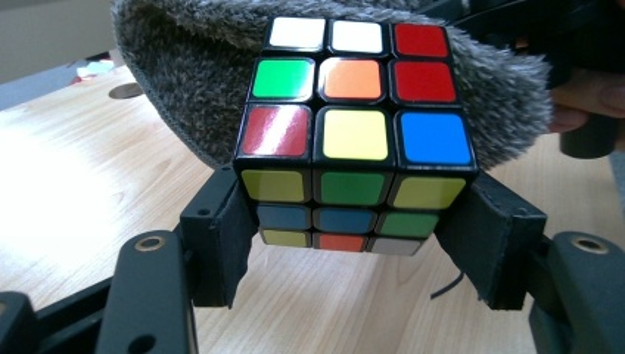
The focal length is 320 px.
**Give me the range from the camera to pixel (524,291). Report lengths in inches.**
2.9in.

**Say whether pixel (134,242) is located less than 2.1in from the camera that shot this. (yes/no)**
No.

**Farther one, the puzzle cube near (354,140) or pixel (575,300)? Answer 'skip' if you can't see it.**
The puzzle cube near (354,140).

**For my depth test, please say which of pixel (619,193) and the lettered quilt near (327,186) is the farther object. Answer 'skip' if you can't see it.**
skip

